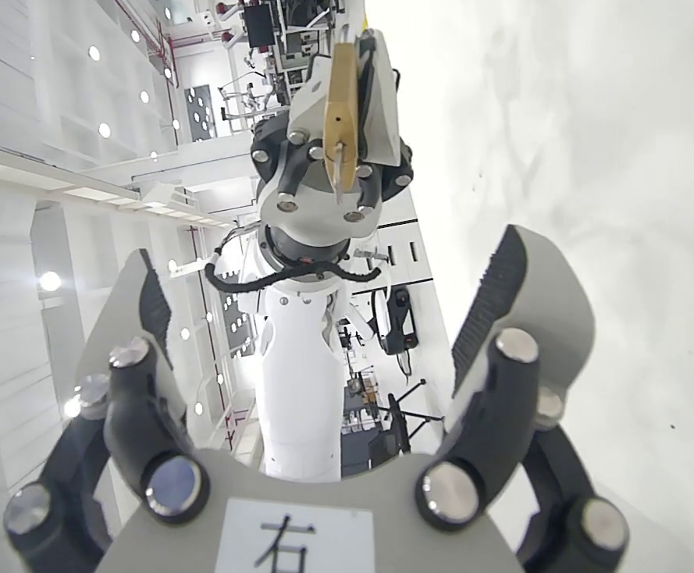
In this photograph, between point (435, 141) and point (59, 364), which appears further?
point (59, 364)

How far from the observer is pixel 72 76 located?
3.681m

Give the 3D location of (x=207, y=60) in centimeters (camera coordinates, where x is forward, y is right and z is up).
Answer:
(569.7, -230.2, 384.7)

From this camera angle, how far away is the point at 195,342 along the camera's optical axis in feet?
20.022

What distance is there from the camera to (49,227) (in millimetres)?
3402

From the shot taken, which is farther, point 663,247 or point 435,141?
point 435,141

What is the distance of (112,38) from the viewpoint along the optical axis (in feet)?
14.300

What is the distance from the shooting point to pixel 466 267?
432 mm

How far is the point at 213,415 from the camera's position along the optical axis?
633.4 centimetres

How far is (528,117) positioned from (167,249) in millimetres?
6160

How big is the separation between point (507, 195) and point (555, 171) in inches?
2.53

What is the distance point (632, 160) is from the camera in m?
0.186

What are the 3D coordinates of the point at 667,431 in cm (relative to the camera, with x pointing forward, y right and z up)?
(22.1, 17.3, -7.7)

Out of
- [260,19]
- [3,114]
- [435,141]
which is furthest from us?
[260,19]

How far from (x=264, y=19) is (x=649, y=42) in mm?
5020

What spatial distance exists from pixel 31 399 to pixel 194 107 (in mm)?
4982

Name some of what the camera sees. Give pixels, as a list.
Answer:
- padlock (340, 107)

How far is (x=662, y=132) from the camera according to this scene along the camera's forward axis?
0.542 ft
